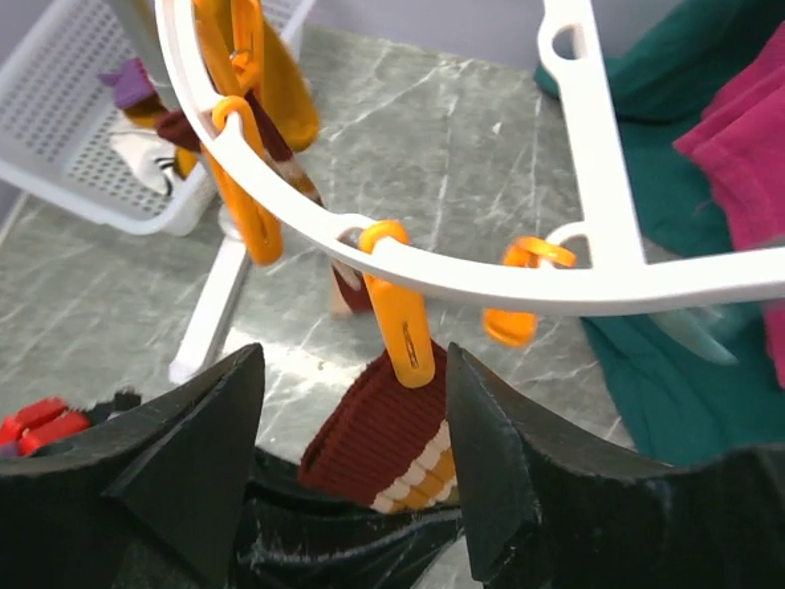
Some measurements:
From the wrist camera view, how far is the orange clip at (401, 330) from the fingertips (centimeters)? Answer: 3.1
